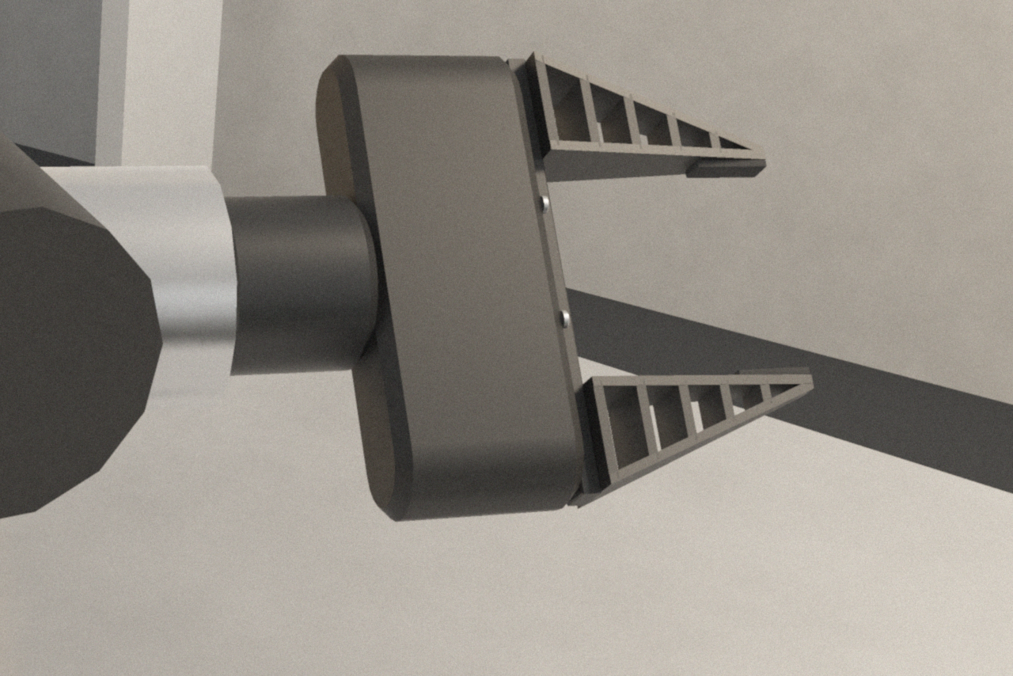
Estimate depth: the spot at pixel (476,419). [m] Format: JSON
=> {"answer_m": 0.591}
Range to the spot at pixel (307,201) in m? Format: JSON
=> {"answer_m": 0.596}
how far away is the spot at pixel (775,286) from the camera in this shot
[m] Format: JSON
=> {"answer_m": 2.663}
